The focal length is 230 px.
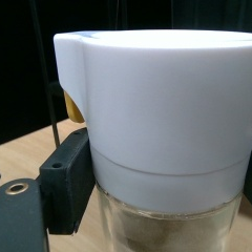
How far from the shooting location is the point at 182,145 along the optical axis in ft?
0.198

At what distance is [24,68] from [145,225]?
3.613 feet

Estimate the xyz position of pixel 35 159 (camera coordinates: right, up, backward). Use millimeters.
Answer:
(-147, -54, -386)

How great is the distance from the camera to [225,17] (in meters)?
1.595

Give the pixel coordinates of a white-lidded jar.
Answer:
[165, 130]

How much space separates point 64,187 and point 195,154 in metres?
0.039

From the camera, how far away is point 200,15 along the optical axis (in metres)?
1.677

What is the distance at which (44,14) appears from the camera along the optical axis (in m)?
1.005

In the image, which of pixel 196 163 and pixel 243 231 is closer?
pixel 196 163

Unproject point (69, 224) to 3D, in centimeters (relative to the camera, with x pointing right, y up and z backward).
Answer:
(-1.7, -3.1, -7.3)

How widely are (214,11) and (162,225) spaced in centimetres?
189.0

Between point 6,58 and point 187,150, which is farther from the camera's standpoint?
point 6,58

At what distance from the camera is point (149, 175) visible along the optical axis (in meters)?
0.066

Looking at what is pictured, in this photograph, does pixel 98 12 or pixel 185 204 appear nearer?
pixel 185 204

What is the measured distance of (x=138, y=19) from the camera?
1.321m

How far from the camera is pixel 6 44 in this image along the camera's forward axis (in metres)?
0.974

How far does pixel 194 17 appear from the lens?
1674 mm
